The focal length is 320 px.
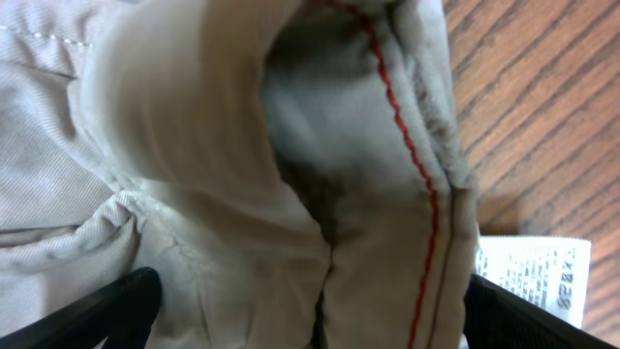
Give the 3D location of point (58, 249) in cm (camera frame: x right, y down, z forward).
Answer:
(-8.0, 2.3, 9.8)

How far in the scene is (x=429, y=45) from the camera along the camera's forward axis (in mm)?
94

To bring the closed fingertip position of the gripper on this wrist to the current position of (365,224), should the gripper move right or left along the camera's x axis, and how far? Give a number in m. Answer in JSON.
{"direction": "right", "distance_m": 0.019}

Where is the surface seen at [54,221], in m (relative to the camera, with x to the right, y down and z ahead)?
(-0.082, 0.015, 0.100)

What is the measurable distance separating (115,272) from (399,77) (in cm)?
11.0

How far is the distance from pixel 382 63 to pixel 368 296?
2.82 inches

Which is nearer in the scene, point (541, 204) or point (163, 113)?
point (163, 113)

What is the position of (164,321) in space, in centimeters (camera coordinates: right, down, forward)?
(-4.8, 4.8, 10.2)

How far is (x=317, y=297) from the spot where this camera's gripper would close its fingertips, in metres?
0.007

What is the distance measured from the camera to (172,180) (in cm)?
9.0

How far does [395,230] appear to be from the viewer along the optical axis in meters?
0.101

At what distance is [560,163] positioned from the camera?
10.6 centimetres

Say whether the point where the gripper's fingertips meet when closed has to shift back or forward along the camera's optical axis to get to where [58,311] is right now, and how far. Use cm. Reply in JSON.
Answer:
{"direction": "back", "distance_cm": 2.9}

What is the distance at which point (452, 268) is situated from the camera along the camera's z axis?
3.90 inches

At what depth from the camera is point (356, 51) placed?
0.094m

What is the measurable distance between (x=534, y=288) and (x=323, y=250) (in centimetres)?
8.2

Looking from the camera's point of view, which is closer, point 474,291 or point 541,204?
point 474,291

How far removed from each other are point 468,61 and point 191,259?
0.361 ft

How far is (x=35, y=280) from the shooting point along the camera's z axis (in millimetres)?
102

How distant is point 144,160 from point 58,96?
3.7 centimetres

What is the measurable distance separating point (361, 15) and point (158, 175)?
0.076 meters

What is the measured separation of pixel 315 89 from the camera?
95 millimetres

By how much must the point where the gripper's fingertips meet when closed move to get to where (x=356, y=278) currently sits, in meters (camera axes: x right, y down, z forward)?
(0.015, -0.001, 0.004)

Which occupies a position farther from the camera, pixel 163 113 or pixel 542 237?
pixel 542 237

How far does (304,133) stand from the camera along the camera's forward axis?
0.099 metres
